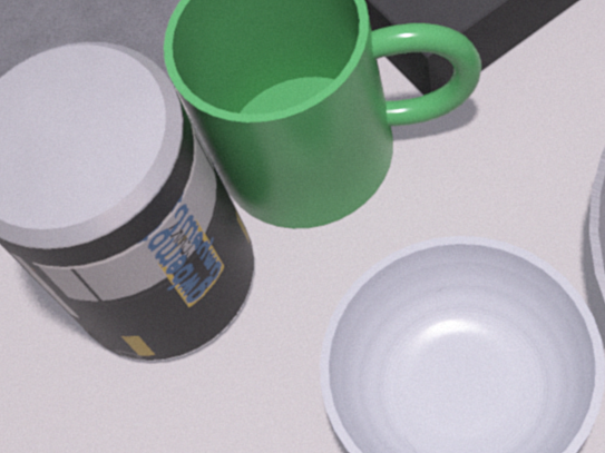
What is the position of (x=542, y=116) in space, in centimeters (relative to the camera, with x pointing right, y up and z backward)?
(9.5, 4.4, -43.3)

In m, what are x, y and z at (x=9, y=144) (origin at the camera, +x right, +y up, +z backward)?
(-0.091, 0.026, -0.337)

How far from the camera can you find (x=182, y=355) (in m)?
0.41

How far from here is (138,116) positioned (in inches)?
13.10

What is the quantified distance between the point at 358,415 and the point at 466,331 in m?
0.05

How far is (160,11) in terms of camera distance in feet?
5.15

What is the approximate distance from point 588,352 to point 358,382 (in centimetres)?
7.9

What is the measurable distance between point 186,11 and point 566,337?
0.18 metres

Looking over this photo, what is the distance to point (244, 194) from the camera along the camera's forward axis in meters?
0.42

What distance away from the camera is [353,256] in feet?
1.38

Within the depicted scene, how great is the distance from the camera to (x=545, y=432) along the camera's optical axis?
368 millimetres

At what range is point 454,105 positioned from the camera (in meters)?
0.41

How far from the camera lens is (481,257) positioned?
0.39 meters
